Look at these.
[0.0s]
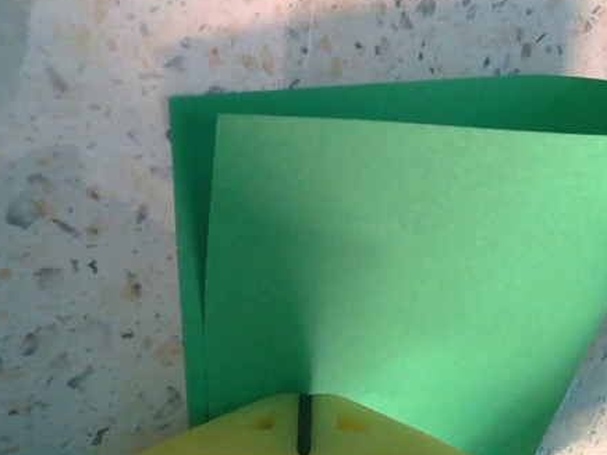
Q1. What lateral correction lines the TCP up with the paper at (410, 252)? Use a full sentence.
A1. Taken left-right from the claw, the paper at (410, 252) is located 0.016 m to the right.

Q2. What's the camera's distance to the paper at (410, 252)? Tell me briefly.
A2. The depth of the paper at (410, 252) is 0.086 m.

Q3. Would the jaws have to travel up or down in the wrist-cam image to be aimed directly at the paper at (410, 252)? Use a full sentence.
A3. For the jaws to point directly at the paper at (410, 252), the camera frame direction is up.

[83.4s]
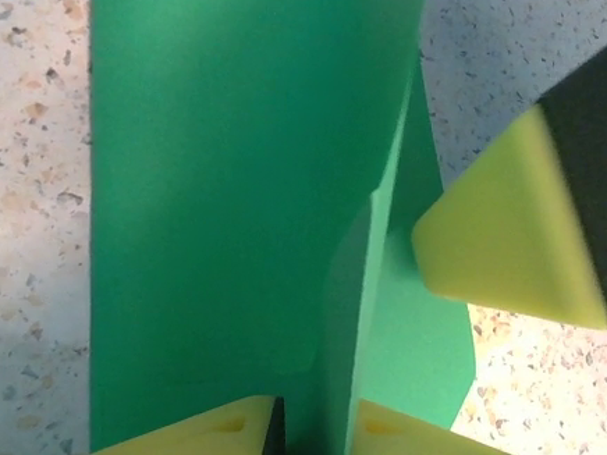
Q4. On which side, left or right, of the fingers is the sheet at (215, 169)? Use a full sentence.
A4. Compared with the jaws, the sheet at (215, 169) is off to the left.

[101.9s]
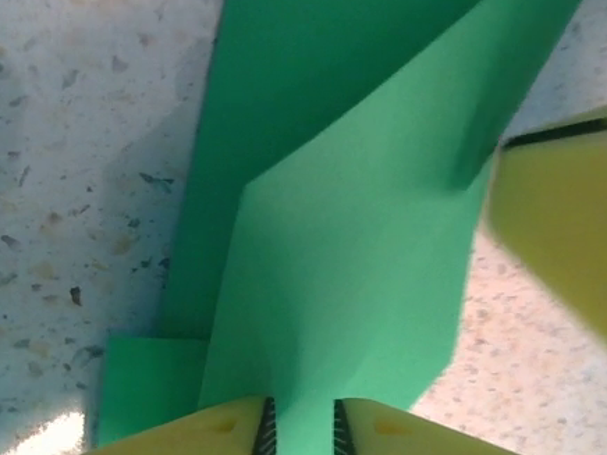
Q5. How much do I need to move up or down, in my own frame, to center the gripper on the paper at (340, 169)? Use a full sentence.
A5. Measured in the wrist cam image, the paper at (340, 169)'s vertical distance from the end effector's aim line is 0.040 m up.

